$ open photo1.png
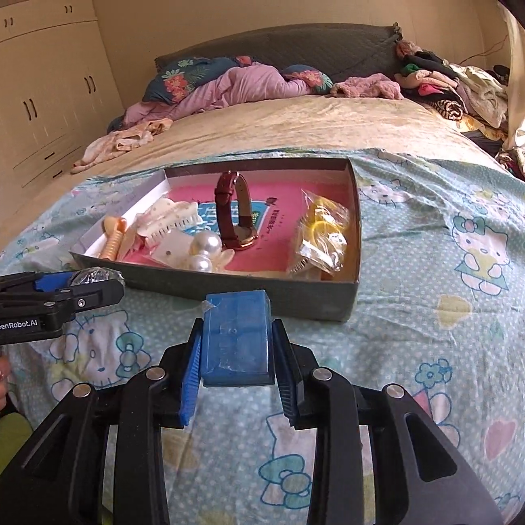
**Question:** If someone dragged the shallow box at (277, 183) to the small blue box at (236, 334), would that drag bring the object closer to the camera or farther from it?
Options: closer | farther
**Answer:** closer

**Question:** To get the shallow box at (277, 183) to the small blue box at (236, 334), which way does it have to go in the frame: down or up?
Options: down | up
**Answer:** down

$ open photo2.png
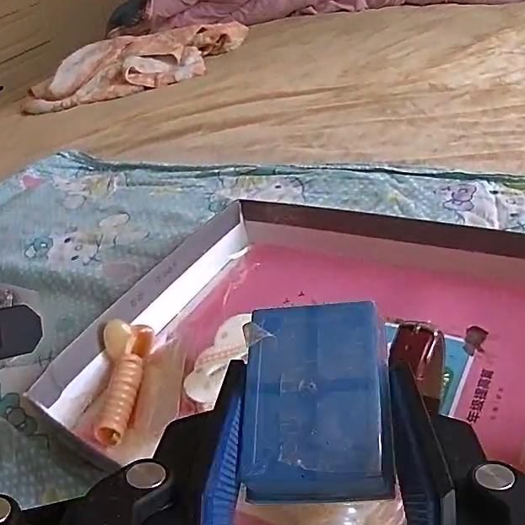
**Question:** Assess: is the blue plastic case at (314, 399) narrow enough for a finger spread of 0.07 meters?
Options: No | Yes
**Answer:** Yes

